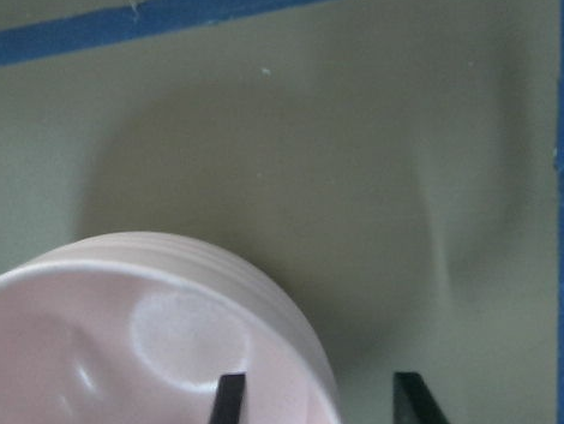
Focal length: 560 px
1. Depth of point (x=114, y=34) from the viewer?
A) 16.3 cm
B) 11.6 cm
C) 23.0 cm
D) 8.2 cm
A) 16.3 cm
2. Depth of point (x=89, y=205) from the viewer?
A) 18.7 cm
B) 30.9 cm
A) 18.7 cm
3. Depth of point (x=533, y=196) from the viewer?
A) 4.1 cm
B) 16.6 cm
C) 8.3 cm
B) 16.6 cm
